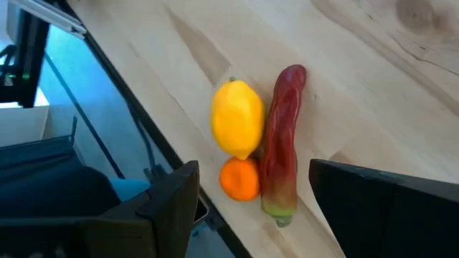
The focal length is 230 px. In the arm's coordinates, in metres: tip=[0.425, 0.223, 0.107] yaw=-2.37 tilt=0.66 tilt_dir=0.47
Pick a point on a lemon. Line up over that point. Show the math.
Lemon: pixel (238, 125)
Going straight down, the gripper lands at: (322, 134)
Offset right in the picture ~ -0.052 m
Offset up in the picture ~ 0.008 m
Picture right, in the arm's axes = (cos(yaw), sin(yaw)) = (cos(-2.37), sin(-2.37)) = (-0.717, -0.697)
Picture up, in the arm's axes = (-sin(yaw), cos(yaw)) = (0.697, -0.717)
Move = offset right * picture right + offset up * picture up = -0.052 * (-0.717, -0.697) + 0.008 * (0.697, -0.717) = (0.043, 0.031) m
Target = tip + move = (0.425, 0.223) + (0.043, 0.031) = (0.468, 0.254) m
Distance to move = sqrt(0.043**2 + 0.031**2) = 0.053 m
Lined up before the move (within 0.02 m)? 0.053 >= 0.02, so no
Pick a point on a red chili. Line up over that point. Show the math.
Red chili: pixel (282, 150)
Going straight down, the gripper lands at: (322, 134)
Offset right in the picture ~ -0.020 m
Offset up in the picture ~ -0.009 m
Picture right, in the arm's axes = (cos(yaw), sin(yaw)) = (cos(-2.37), sin(-2.37)) = (-0.717, -0.697)
Picture up, in the arm's axes = (-sin(yaw), cos(yaw)) = (0.697, -0.717)
Move = offset right * picture right + offset up * picture up = -0.020 * (-0.717, -0.697) + (-0.009) * (0.697, -0.717) = (0.008, 0.020) m
Target = tip + move = (0.425, 0.223) + (0.008, 0.020) = (0.433, 0.243) m
Distance to move = sqrt(0.008**2 + 0.020**2) = 0.022 m
Lined up before the move (within 0.02 m)? 0.022 >= 0.02, so no
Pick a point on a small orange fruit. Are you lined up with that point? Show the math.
Small orange fruit: pixel (240, 178)
Going straight down, the gripper lands at: (322, 134)
Offset right in the picture ~ -0.059 m
Offset up in the picture ~ -0.042 m
Picture right, in the arm's axes = (cos(yaw), sin(yaw)) = (cos(-2.37), sin(-2.37)) = (-0.717, -0.697)
Picture up, in the arm's axes = (-sin(yaw), cos(yaw)) = (0.697, -0.717)
Move = offset right * picture right + offset up * picture up = -0.059 * (-0.717, -0.697) + (-0.042) * (0.697, -0.717) = (0.013, 0.071) m
Target = tip + move = (0.425, 0.223) + (0.013, 0.071) = (0.438, 0.294) m
Distance to move = sqrt(0.013**2 + 0.071**2) = 0.072 m
Lined up (within 0.02 m)? 0.072 >= 0.02, so no
